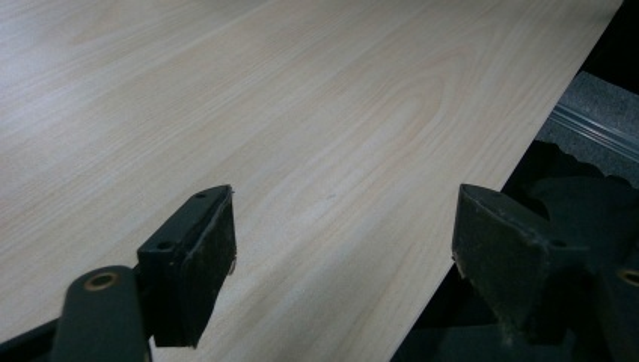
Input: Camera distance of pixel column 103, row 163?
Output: Looks like 15.4 cm.
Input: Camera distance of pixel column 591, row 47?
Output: Looks like 23.2 cm.
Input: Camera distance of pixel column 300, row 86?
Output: Looks like 19.1 cm.
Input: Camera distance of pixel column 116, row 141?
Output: Looks like 16.2 cm.
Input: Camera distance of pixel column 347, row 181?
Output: Looks like 15.8 cm.
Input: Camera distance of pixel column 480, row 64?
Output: Looks like 21.3 cm.
